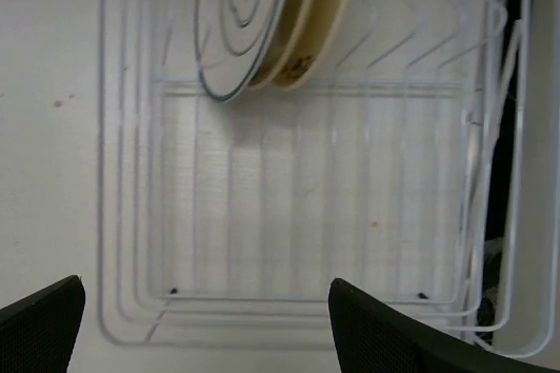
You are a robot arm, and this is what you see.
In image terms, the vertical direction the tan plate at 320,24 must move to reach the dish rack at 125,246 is down.
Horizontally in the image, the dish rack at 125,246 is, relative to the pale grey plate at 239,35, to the left.
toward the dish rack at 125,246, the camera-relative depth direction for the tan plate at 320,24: farther
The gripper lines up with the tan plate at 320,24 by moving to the right.
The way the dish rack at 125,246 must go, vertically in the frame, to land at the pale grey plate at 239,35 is up.
